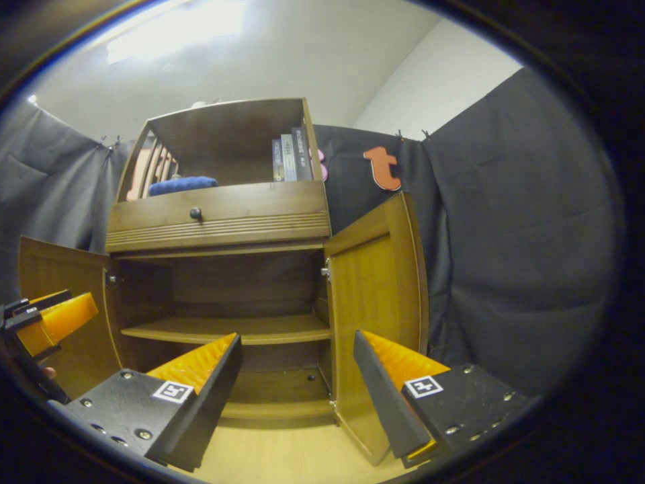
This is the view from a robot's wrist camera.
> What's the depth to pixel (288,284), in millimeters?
752 mm.
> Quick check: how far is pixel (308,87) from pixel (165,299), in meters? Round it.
2.16 m.
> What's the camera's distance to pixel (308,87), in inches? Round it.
60 in.
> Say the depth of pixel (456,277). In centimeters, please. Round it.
89 cm.
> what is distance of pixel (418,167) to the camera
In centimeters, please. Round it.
104 cm.
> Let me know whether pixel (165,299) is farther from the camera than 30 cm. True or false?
True.
